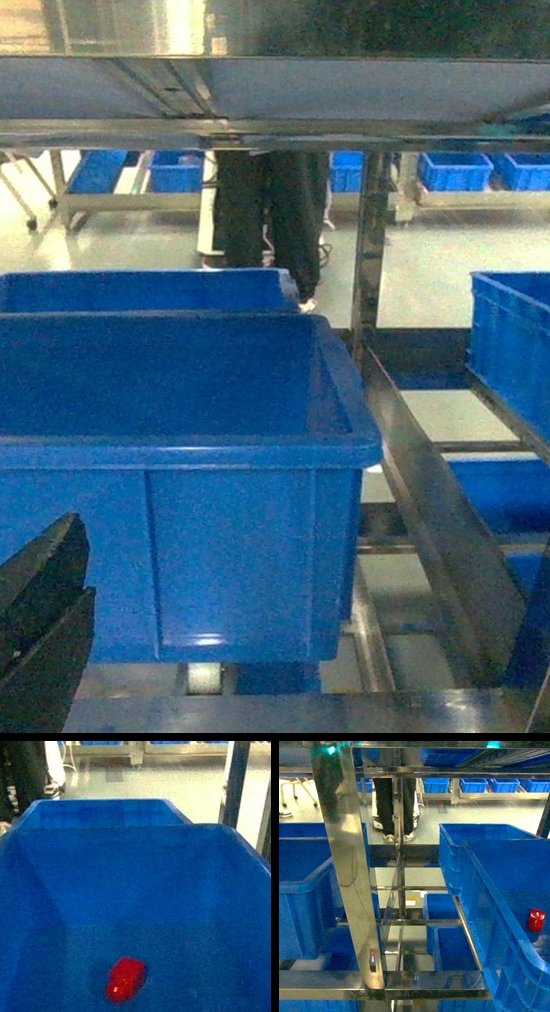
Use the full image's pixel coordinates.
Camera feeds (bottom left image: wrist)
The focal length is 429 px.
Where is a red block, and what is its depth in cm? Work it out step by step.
Location: (125, 978)
Opposite edges: (119, 1003), (132, 958)
Apparent span = √((132 - 119)² + (1003 - 958)²) = 47 px
Actual span ≈ 6.0 cm
Distance from the camera = focal length × actual span / apparent span = 429 × 6.0 / 47 = 54.8 cm
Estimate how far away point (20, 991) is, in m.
0.537
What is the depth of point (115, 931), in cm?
66.3
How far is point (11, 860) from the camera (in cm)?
58.0
